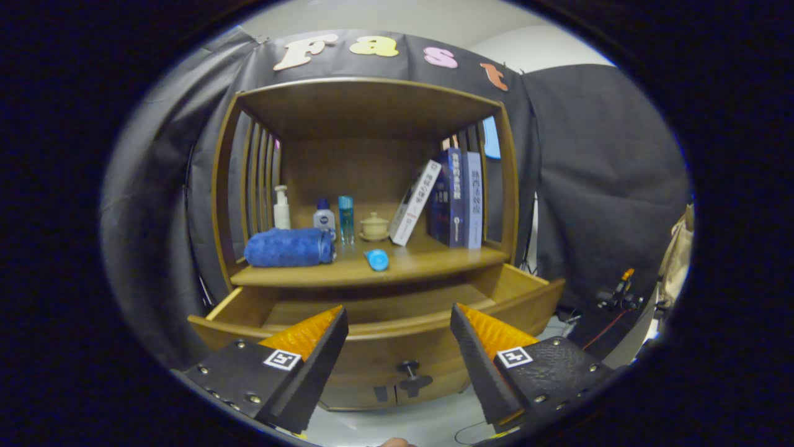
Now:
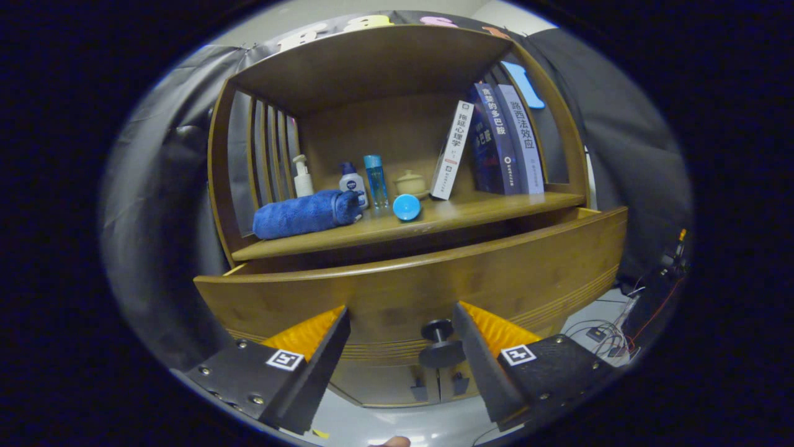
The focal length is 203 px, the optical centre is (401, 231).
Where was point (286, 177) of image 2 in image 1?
[267, 202]
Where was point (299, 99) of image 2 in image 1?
[292, 128]
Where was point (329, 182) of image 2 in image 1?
[302, 211]
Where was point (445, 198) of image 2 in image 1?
[403, 245]
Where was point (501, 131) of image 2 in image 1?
[457, 196]
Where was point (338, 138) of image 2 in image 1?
[317, 170]
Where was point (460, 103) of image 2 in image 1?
[430, 162]
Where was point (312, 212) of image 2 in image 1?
[303, 252]
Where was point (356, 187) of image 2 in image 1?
[328, 222]
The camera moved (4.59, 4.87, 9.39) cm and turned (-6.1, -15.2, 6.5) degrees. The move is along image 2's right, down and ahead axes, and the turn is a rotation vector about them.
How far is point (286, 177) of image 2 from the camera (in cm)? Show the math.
Same point in image 1: (267, 202)
Lens distortion: too large to triangulate
Depth by eye ~ 41.2 cm
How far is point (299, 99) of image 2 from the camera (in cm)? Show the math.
Same point in image 1: (292, 128)
Lens distortion: too large to triangulate
Depth by eye ~ 36.6 cm
